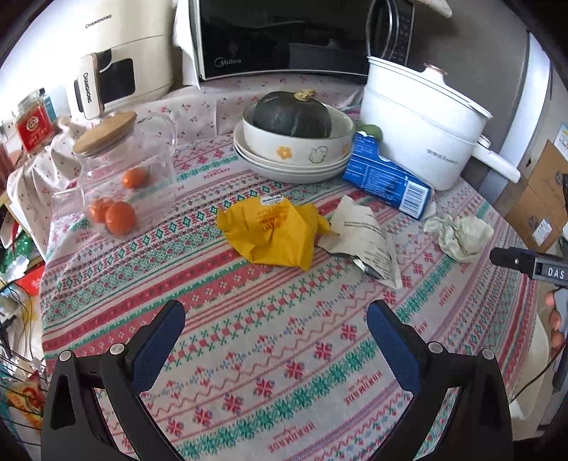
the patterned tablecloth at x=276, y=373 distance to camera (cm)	15
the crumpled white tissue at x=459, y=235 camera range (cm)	19
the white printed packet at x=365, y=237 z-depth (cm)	20
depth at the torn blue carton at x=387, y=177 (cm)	25
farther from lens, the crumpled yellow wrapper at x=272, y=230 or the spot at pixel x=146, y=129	spot at pixel x=146, y=129
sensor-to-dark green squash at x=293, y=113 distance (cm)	21
